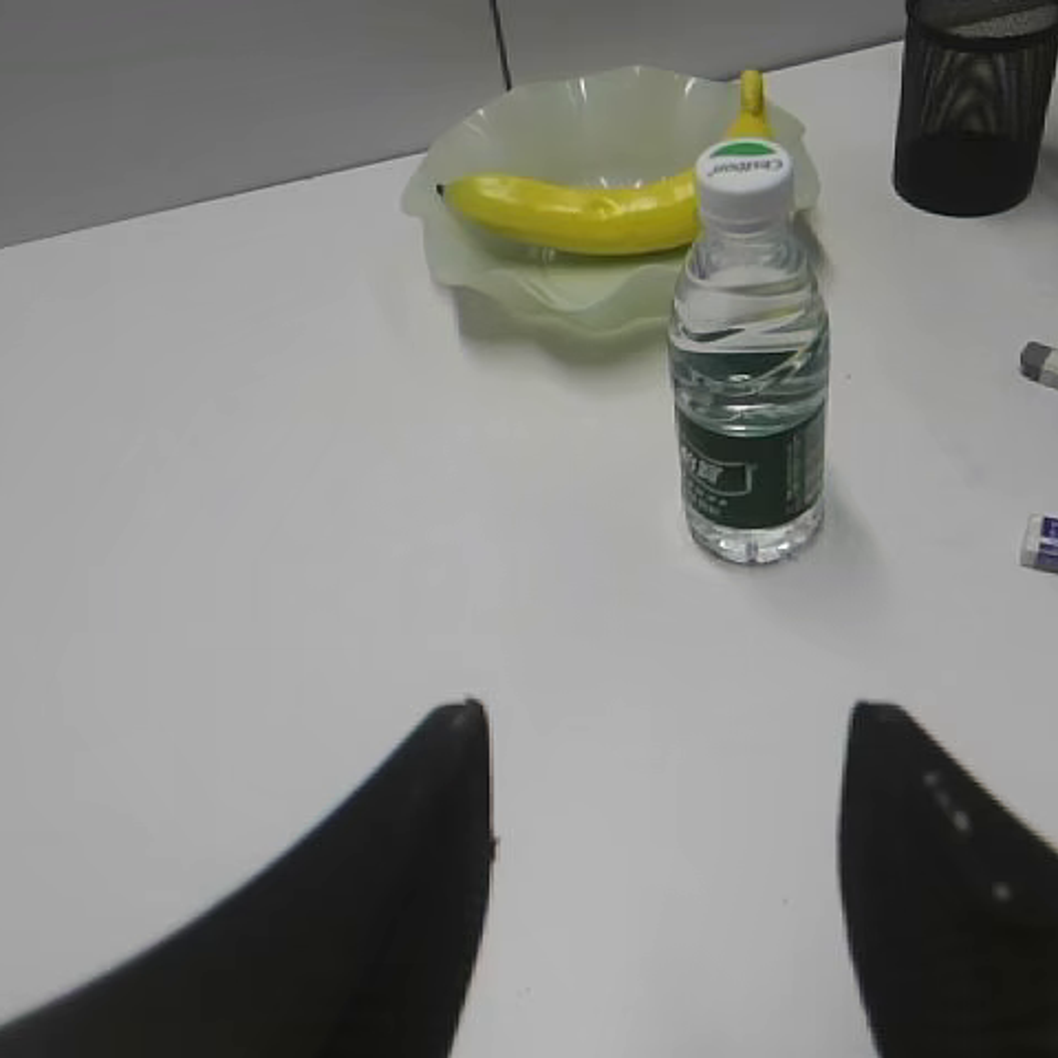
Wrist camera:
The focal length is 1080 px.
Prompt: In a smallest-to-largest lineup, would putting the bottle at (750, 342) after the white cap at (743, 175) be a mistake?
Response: No.

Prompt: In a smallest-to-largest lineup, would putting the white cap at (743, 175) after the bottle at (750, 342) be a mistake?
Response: Yes.

